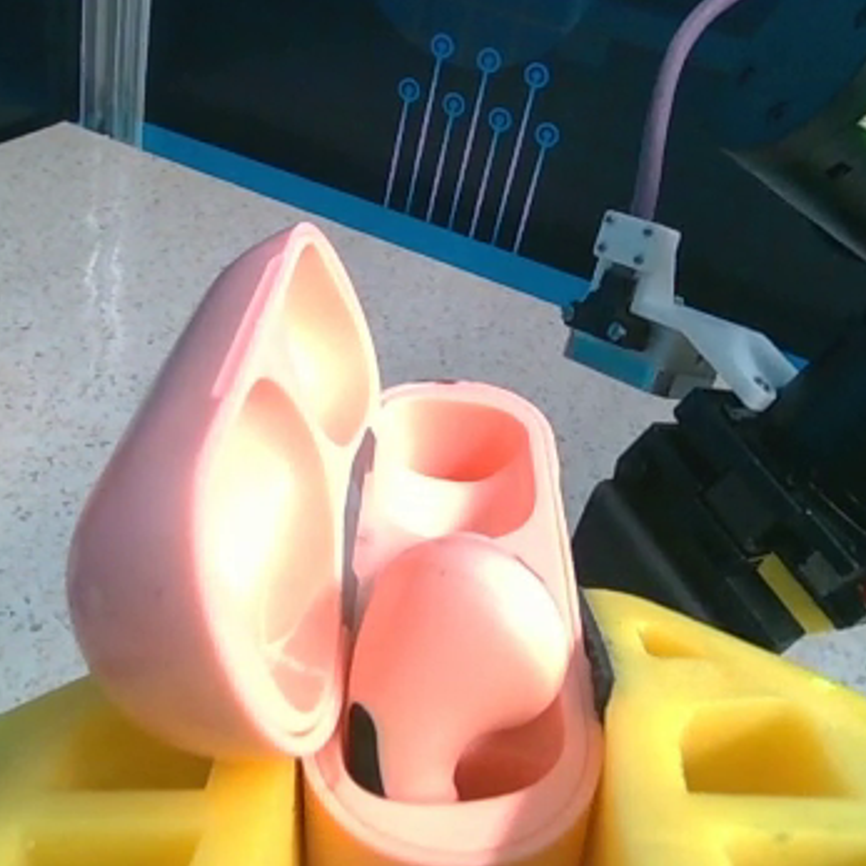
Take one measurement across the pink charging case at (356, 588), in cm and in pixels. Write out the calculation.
True size ≈ 4.3 cm
Edges: (150, 387), (590, 815)
Size in pixels = √((590 − 150)² + (815 − 387)²) = 614 px
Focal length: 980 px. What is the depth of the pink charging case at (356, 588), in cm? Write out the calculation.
Depth = focal length × true size / size in pixels = 980 × 4.3 / 614 = 6.9 cm
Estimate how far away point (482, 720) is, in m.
0.071
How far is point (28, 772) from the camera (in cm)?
6.3
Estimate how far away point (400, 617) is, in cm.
7.2
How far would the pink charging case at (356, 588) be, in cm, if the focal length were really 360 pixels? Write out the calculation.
Depth = focal length × true size / size in pixels = 360 × 4.3 / 614 = 2.5 cm
